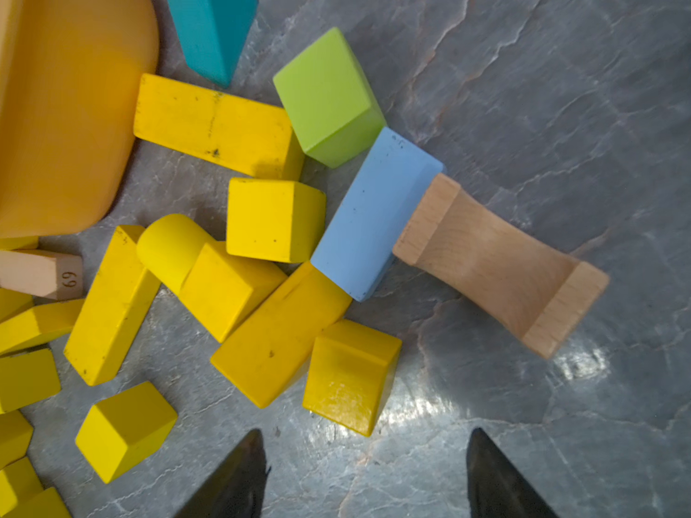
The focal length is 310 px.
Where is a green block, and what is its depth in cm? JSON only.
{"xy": [331, 105], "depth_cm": 11.2}
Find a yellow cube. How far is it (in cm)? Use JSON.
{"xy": [129, 423], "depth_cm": 16.5}
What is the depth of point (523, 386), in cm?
12.6
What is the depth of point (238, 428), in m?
0.172
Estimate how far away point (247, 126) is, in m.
0.140
